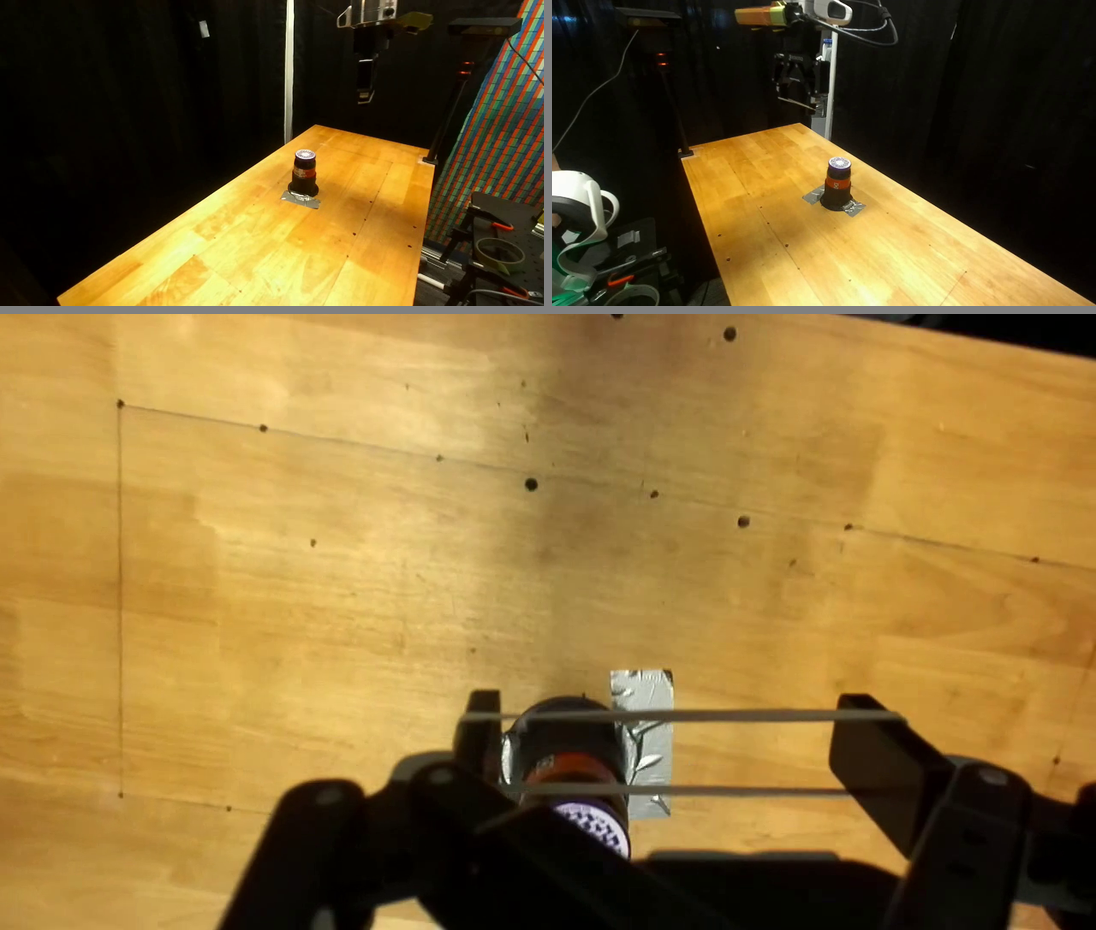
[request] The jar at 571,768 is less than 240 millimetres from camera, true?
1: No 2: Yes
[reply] 1
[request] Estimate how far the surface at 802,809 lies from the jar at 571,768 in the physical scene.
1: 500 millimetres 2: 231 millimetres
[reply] 2
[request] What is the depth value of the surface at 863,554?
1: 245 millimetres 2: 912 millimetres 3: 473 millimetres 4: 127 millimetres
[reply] 3
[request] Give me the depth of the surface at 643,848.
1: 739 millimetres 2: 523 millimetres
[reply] 2
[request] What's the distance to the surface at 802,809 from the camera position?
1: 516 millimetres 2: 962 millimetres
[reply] 1
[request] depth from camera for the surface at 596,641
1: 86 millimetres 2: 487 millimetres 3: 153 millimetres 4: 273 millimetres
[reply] 2
